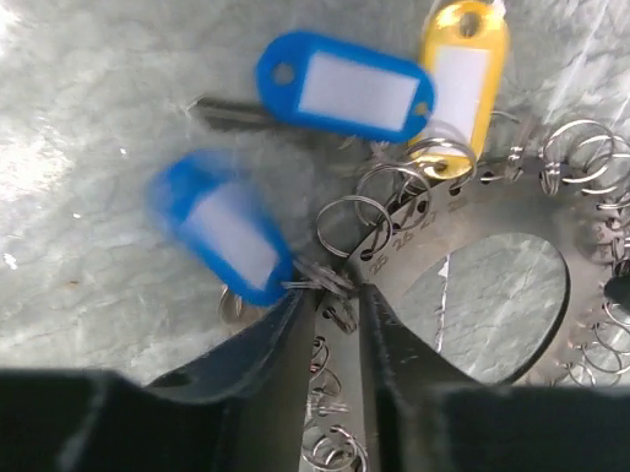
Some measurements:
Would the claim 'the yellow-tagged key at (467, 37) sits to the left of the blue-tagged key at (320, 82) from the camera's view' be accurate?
No

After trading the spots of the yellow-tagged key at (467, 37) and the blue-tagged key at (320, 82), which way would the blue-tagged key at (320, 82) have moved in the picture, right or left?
Right

